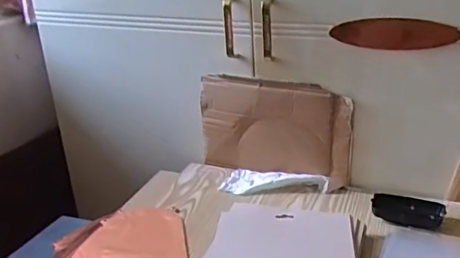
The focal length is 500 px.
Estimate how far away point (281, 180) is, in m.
0.863
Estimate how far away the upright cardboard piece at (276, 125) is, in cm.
88.0
